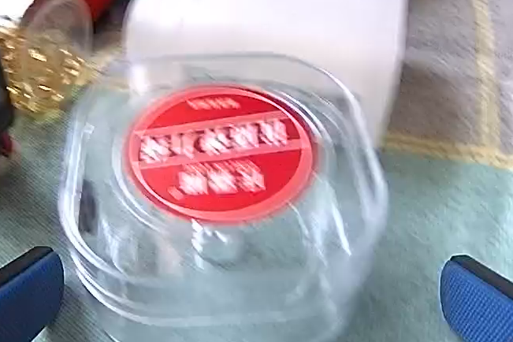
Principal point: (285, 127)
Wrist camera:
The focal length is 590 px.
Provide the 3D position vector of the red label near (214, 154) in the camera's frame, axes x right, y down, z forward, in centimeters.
(-0.9, 0.7, 13.4)
